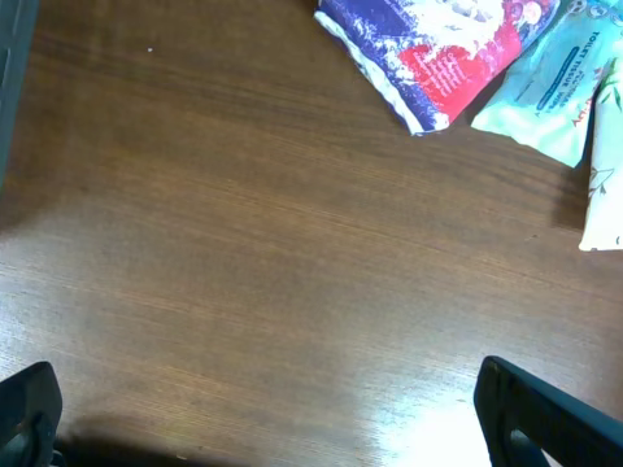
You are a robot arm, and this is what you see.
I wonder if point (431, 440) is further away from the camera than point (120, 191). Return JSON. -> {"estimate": true}
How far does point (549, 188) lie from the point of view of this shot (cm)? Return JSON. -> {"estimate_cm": 38.3}
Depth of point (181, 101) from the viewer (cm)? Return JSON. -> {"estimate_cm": 33.5}
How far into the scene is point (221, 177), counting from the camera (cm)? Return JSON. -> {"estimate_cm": 34.6}
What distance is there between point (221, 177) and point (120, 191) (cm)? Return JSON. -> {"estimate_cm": 8.5}
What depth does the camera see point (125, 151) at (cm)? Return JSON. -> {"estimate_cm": 33.4}
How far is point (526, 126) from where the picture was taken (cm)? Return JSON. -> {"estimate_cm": 34.4}
